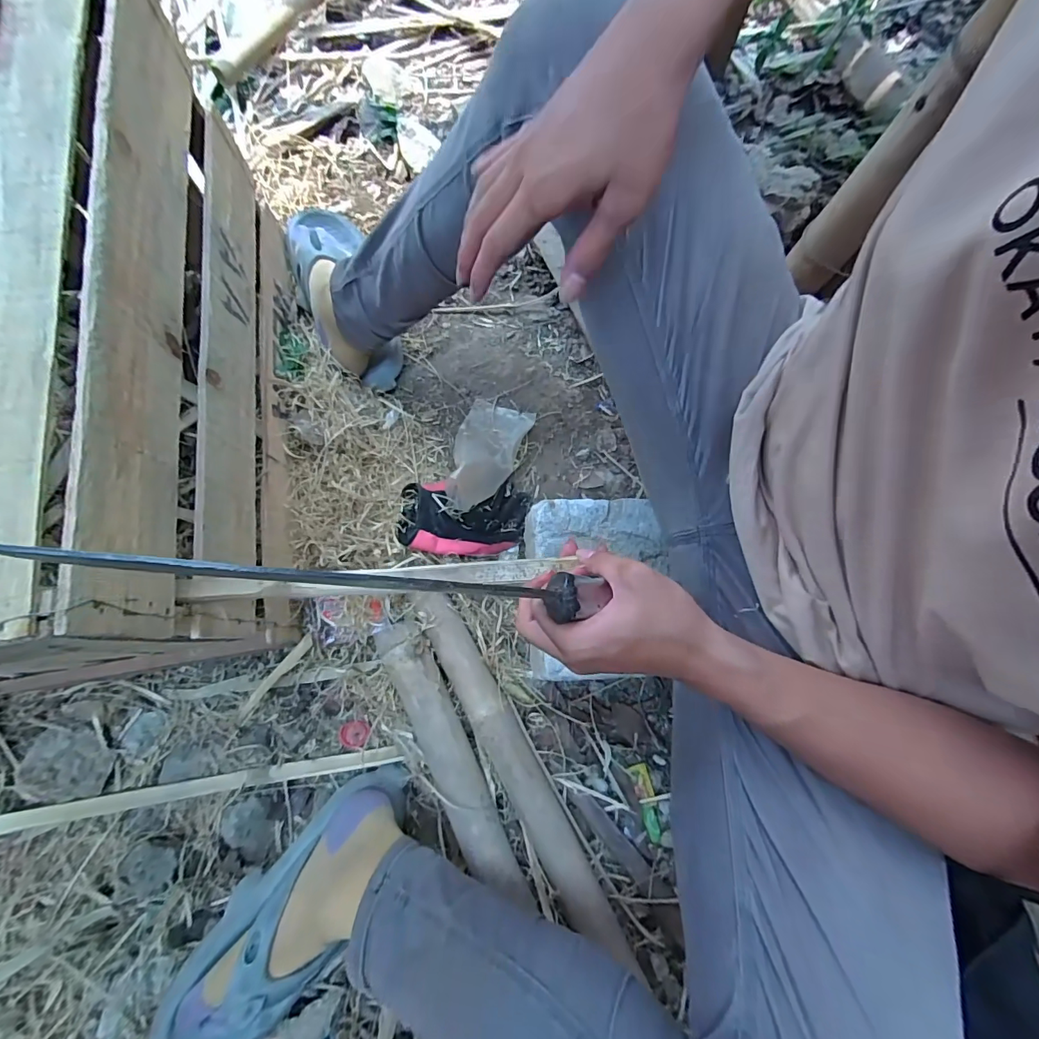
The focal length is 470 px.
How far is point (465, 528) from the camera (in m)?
0.58
